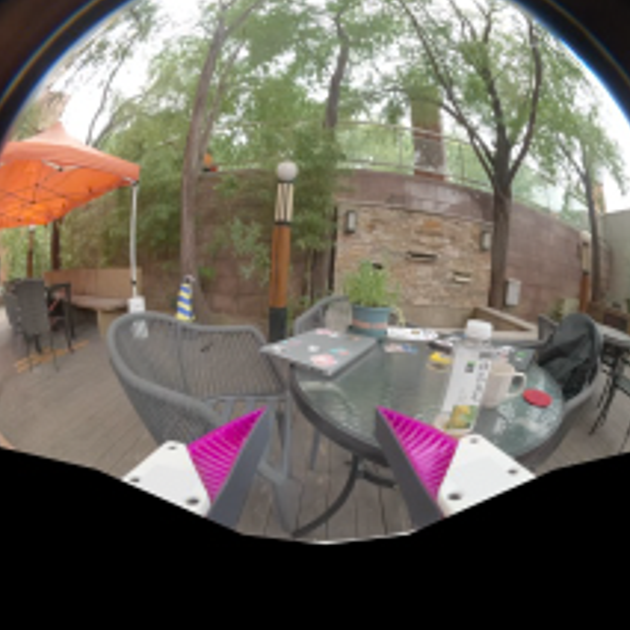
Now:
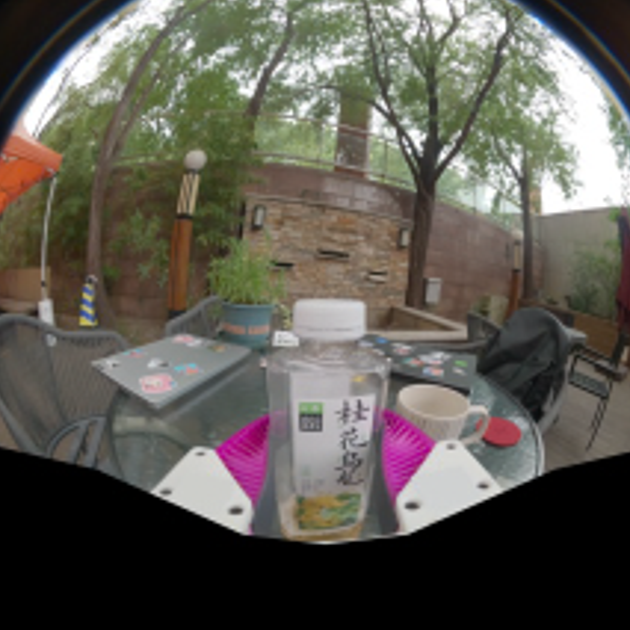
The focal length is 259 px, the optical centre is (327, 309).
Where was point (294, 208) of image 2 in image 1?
[383, 212]
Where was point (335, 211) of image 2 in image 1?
[421, 214]
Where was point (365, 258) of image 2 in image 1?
[451, 260]
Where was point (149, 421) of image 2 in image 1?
[323, 384]
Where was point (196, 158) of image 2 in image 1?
[288, 169]
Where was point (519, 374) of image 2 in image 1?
[564, 366]
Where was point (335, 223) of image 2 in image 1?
[422, 226]
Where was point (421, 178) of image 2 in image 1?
[496, 180]
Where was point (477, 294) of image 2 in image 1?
[553, 296]
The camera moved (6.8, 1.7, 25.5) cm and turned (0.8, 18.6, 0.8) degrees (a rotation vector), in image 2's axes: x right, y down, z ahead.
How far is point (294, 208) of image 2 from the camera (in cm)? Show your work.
Same point in image 1: (383, 212)
Lens distortion: small
Without the rotation = (383, 212) rotated by (-0.8, -18.6, -0.8) degrees = (297, 217)
Shift in y = 217 - 208 = 9 px, too small to triangulate
Estimated depth ~ 297.1 cm
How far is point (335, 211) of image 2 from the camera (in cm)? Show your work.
Same point in image 1: (421, 214)
Lens distortion: too large to triangulate
Estimated depth ~ 313.1 cm
